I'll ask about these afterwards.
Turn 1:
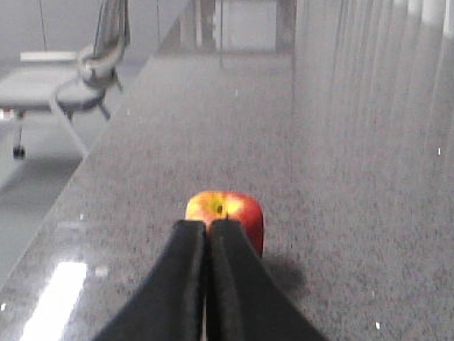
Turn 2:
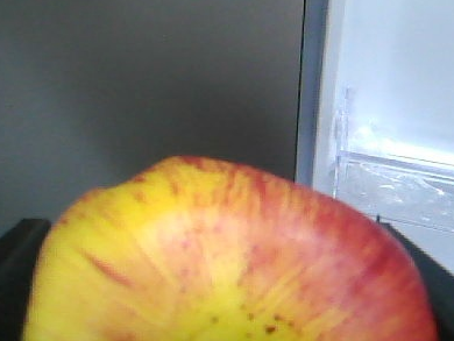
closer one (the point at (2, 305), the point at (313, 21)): the point at (2, 305)
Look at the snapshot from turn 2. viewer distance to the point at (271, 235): 8.8 centimeters
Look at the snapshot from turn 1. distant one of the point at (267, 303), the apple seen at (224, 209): the apple seen at (224, 209)
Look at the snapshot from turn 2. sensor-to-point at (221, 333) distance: 8.3 centimeters
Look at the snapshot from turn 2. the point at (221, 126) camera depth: 152.8 centimeters
